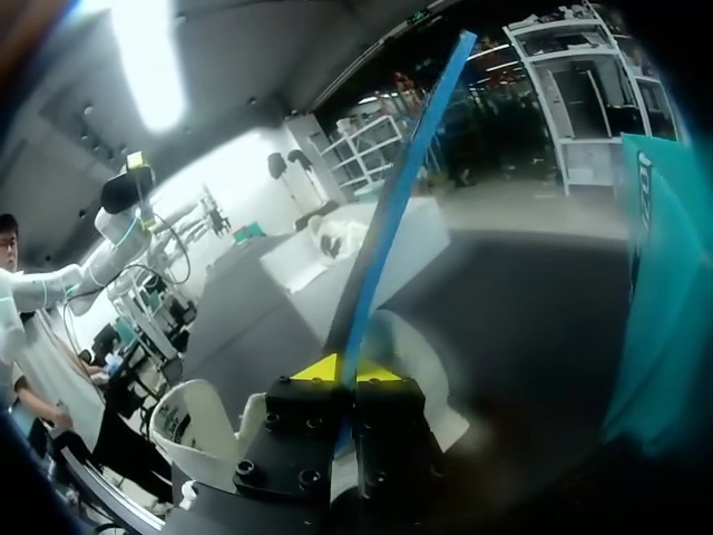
Operator: in the picture how much farther away the spot at [269, 110] is than the spot at [227, 105]
Give it in metres. A rough figure will do.
Robot: 0.9 m more distance.
